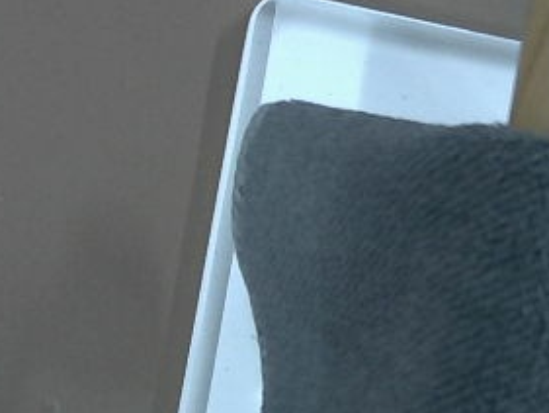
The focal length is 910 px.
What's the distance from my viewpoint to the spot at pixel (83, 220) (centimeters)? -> 26.8 cm
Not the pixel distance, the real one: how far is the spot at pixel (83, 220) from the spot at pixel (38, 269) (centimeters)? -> 1.8 cm
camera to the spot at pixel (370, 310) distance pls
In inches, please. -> 6.2 in
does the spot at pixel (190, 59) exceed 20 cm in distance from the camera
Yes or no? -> Yes
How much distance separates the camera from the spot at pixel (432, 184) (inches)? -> 5.8 in
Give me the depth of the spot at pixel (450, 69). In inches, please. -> 11.0 in
